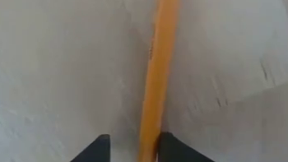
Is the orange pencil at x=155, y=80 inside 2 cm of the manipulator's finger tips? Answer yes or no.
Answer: no
